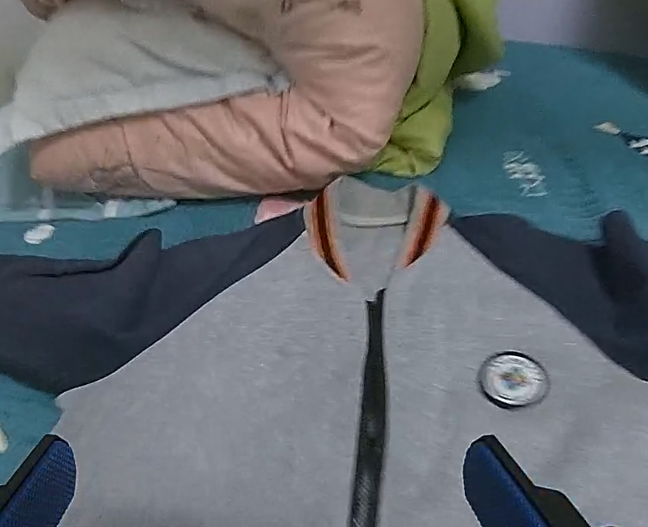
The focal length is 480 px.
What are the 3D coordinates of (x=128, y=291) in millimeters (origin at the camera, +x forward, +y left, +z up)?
(411, 178, -24)

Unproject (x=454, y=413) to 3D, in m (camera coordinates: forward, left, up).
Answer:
(0.302, -0.090, -0.098)

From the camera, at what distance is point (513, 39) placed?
0.943 metres

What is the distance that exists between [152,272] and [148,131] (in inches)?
6.43

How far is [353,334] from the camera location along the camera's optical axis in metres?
0.365

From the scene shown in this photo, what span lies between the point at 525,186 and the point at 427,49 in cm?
18.8

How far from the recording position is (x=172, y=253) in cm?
45.1

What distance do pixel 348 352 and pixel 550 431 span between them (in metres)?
0.159

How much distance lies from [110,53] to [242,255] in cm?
28.5

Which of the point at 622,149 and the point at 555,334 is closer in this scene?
the point at 555,334

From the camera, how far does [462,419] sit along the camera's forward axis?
298 millimetres

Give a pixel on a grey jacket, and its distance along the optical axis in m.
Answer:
(251, 500), 0.264 m

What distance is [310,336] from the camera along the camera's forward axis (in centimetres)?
36.5

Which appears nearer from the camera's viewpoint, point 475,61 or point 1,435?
point 1,435

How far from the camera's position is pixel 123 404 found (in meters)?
0.321

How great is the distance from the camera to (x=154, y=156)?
1.597 feet

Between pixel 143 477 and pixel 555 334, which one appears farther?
pixel 555 334

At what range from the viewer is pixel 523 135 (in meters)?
0.599
